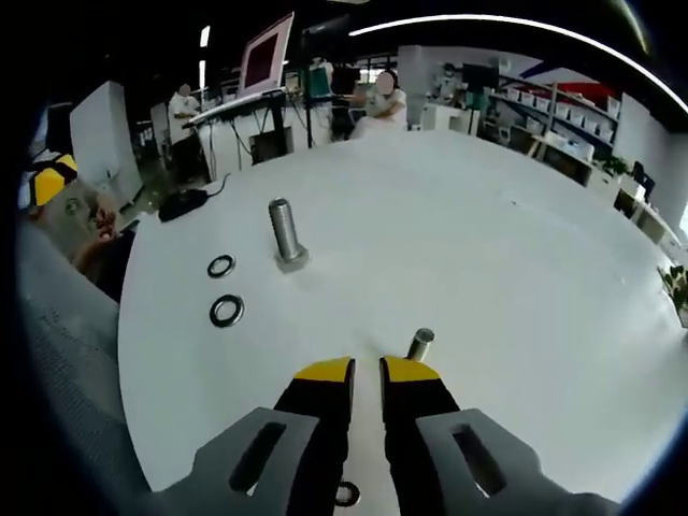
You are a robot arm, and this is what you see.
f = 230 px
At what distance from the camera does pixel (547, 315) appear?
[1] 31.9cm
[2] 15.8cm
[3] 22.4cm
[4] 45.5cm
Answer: 2
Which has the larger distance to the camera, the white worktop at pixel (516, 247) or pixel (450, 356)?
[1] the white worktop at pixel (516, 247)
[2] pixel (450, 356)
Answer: 1
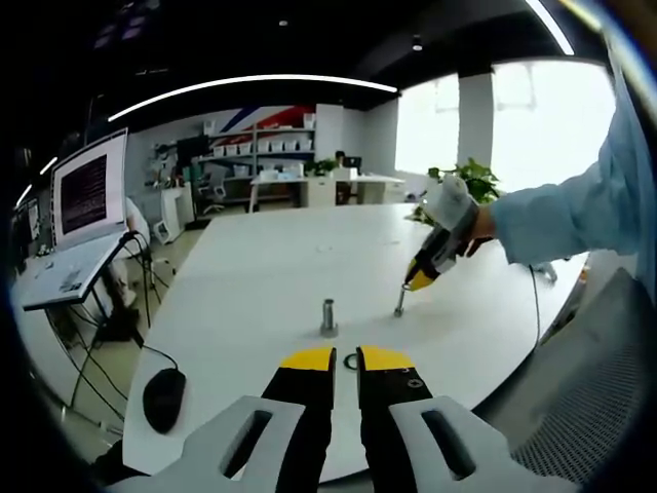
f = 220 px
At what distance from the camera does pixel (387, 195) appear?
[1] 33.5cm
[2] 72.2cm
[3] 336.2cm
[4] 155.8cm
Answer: 3
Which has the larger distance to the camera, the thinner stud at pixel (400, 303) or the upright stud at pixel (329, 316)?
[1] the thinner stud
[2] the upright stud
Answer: 1
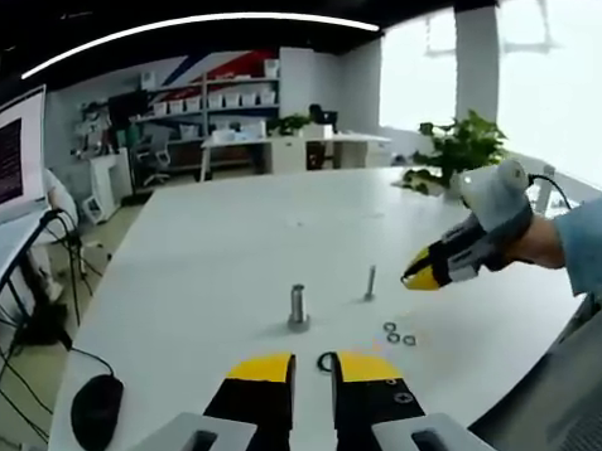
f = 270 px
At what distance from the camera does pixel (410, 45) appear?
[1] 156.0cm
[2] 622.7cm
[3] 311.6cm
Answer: 3
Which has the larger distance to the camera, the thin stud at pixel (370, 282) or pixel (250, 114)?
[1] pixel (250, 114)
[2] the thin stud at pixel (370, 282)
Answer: 1
